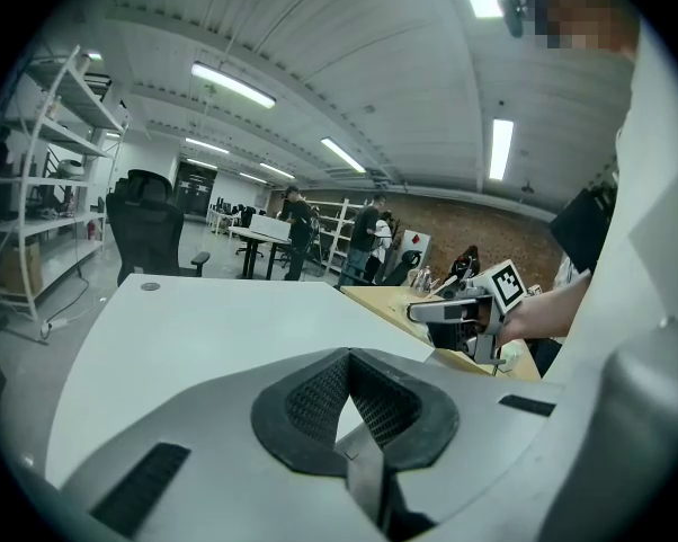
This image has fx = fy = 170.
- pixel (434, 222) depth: 3.43 meters
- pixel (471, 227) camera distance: 2.94 meters
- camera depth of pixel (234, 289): 0.52 meters
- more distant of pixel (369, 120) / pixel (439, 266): pixel (439, 266)
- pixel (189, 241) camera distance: 3.42 meters
